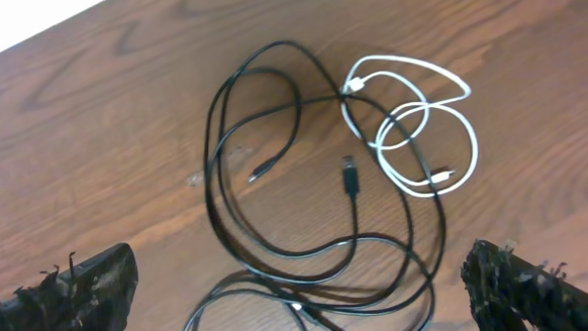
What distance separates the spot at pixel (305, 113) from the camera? 37.6 centimeters
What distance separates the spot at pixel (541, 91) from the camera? 35.6 centimeters
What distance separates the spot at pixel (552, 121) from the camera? 34.6 centimeters
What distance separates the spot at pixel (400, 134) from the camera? 35.7 centimeters
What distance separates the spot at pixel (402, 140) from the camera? 35.5 centimeters
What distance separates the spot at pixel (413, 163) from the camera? 34.8 centimeters
